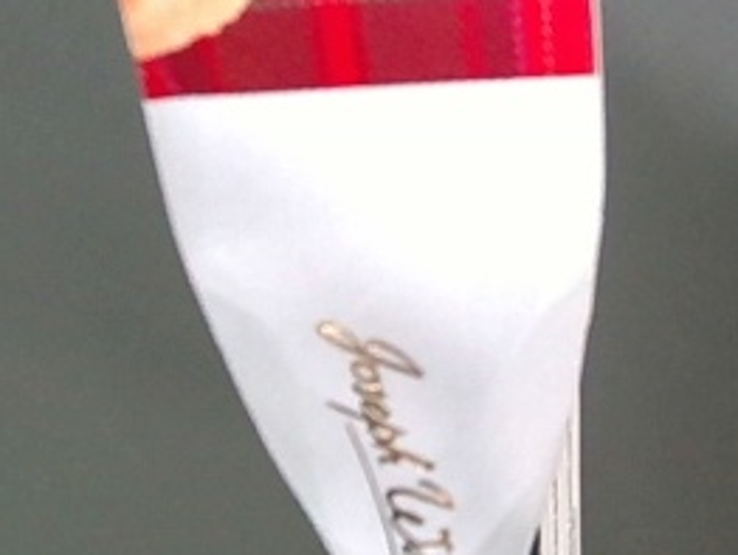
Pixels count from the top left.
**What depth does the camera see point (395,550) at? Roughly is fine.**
Roughly 4in

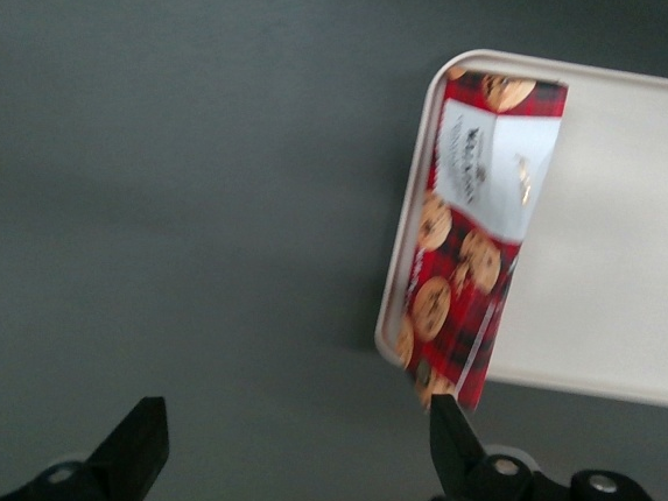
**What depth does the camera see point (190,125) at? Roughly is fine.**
Roughly 14in

